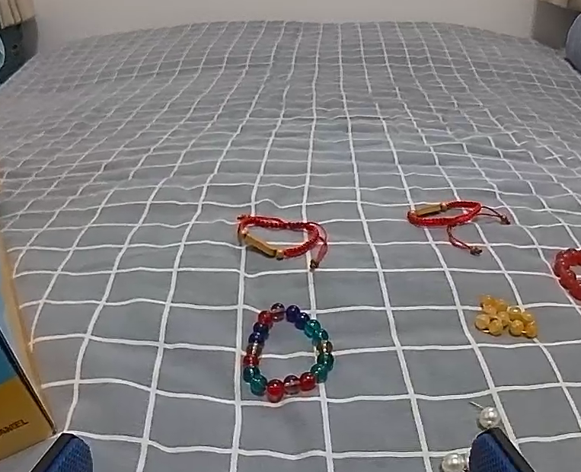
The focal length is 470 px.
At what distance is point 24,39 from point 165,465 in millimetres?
1438

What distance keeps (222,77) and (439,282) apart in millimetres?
718

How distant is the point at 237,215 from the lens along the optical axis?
405mm

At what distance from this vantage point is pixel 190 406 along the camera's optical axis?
0.775 feet

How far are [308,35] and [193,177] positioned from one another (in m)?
0.751

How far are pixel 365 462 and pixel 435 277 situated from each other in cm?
15.6

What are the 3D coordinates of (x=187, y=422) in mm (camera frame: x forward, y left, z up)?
(226, 54, -97)

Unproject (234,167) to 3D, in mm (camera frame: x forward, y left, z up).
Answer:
(502, 59, 74)

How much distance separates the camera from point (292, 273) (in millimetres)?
330

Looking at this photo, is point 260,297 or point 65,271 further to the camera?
point 65,271

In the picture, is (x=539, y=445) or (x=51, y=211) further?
(x=51, y=211)

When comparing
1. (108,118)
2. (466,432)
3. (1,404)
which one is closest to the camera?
(1,404)

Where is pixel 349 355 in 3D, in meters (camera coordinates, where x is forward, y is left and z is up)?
(0.267, -0.035, -0.070)

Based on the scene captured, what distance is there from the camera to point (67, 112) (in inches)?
30.80

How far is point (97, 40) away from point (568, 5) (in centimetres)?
125.3

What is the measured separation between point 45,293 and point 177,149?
29.7 centimetres

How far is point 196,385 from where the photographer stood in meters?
0.249

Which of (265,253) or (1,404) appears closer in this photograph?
(1,404)

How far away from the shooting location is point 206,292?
1.031ft

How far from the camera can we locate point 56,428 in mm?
218

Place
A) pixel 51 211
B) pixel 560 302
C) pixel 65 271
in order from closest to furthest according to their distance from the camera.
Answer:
pixel 560 302 → pixel 65 271 → pixel 51 211

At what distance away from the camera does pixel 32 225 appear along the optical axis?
408 millimetres

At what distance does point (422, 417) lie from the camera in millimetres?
225
